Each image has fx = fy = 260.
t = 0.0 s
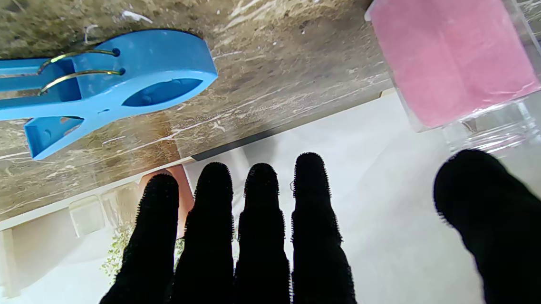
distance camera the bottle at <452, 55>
approx. 155 millimetres
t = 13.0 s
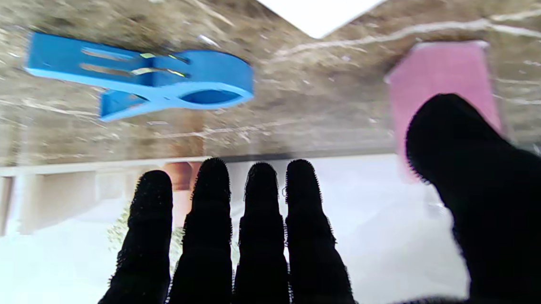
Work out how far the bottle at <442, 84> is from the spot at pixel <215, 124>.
approx. 259 millimetres
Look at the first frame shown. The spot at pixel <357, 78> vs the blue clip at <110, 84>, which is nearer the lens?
the blue clip at <110, 84>
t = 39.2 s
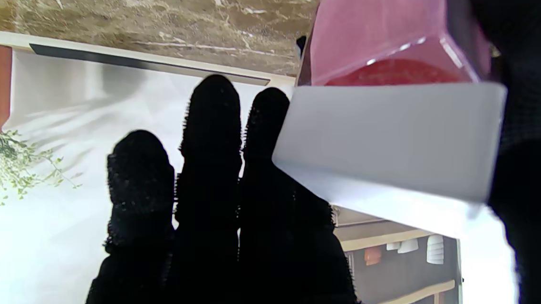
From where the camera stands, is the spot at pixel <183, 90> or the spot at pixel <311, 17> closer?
the spot at pixel <311, 17>
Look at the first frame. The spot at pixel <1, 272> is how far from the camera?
approx. 528 millimetres
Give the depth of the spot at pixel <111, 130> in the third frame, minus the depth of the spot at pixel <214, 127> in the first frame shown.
149 millimetres
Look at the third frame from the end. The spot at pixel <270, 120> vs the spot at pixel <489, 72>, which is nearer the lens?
the spot at pixel <489, 72>
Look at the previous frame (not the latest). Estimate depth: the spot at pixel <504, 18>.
approx. 183 millimetres
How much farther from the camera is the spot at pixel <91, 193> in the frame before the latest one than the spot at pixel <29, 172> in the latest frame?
160 millimetres
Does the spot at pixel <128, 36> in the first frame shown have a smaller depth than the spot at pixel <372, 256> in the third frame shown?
yes
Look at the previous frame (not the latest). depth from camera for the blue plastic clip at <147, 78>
approx. 186 millimetres
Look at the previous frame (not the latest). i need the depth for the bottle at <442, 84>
approx. 194 millimetres
